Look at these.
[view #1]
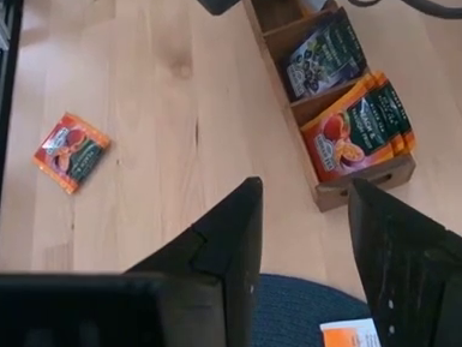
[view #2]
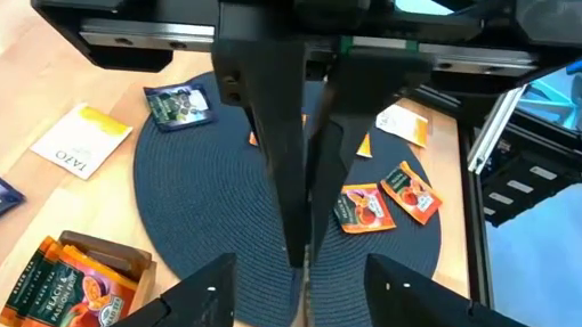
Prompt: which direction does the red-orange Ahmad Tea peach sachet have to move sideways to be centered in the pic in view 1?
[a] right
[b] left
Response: [a]

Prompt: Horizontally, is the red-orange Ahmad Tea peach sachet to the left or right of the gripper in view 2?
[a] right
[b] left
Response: [a]

